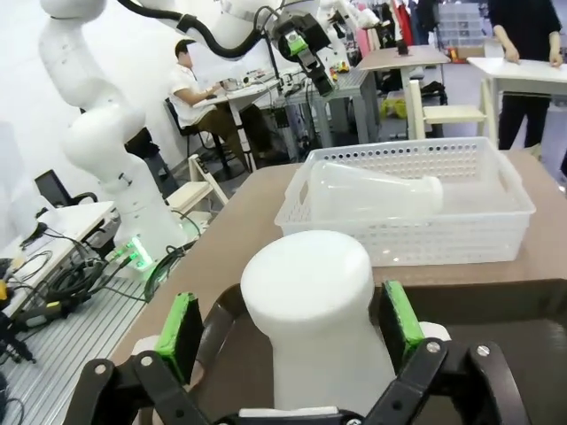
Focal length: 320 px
Which object, pixel column 222, row 325 or pixel column 175, row 204, has more distance to the camera? Pixel column 175, row 204
From the camera's viewpoint, is pixel column 382, row 40 closer in than pixel column 50, row 280? No
Where along the depth axis is pixel column 524, row 175, counting from the camera? 1.4 ft
How far is pixel column 71, row 115 from where the picture was taken? 7.7 ft
What is the distance between pixel column 71, row 115 and pixel column 524, row 175, measured point to point? 10.3 ft
Let me know the depth of pixel column 76, row 197. 7.3 ft
how far between pixel column 222, row 325 and pixel column 382, row 40 11.0 ft
Can you estimate how far pixel column 50, row 280 is from pixel column 175, row 204? 3.8 ft
